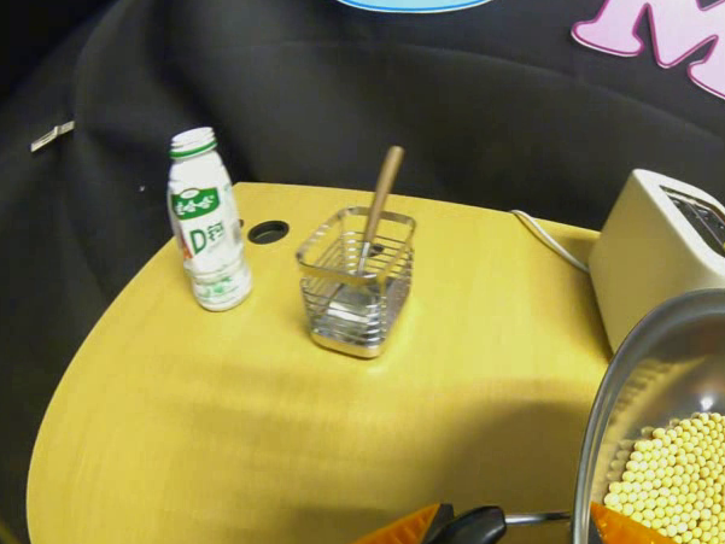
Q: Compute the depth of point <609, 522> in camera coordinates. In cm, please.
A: 7.6 cm.
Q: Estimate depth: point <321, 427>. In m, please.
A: 0.282 m.
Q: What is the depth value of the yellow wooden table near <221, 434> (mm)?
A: 277 mm.
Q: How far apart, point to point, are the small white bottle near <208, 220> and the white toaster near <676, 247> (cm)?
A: 39.6 cm.
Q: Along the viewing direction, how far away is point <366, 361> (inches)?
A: 13.2 in.
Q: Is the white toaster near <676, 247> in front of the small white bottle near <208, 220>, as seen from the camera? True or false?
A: True.
